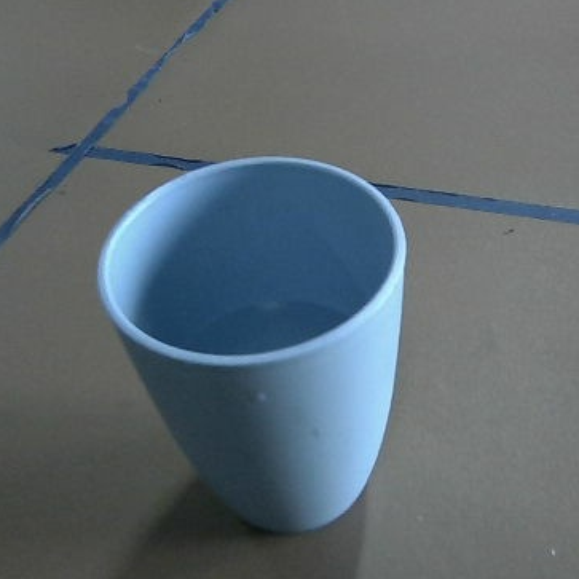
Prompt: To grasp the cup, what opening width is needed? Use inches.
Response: Around 2.8 in, I'd say.

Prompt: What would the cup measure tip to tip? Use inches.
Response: around 4.4 in

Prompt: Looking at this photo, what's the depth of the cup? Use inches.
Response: About 9.5 in.

